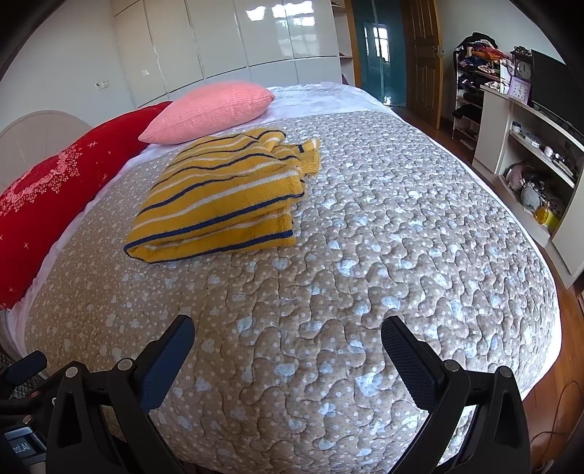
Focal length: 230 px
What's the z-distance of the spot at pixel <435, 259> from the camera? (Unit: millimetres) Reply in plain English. The depth is 179mm.
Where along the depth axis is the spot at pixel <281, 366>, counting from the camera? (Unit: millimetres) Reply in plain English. Close to 147mm.
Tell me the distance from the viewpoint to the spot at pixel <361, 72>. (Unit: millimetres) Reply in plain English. About 2164mm from the camera.
